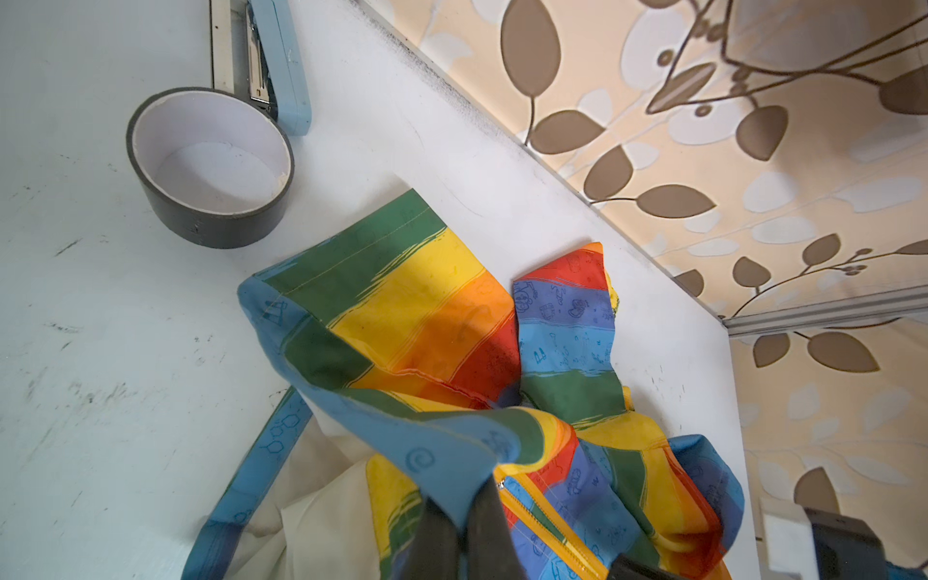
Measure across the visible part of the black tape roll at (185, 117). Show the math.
Real span ~ 9.4 cm
Edges: (188, 239), (225, 93)
Apparent span = sqrt((225 - 188)**2 + (239 - 93)**2) = 151 px
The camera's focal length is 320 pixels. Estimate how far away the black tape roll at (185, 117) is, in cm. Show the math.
Distance from the camera = focal length * real span / apparent span = 320 * 9.4 / 151 = 19.9 cm
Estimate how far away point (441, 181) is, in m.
0.372
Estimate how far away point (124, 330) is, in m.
0.197
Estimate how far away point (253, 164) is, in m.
0.258
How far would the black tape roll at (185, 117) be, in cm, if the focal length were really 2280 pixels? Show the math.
Distance from the camera = focal length * real span / apparent span = 2280 * 9.4 / 151 = 141.9 cm
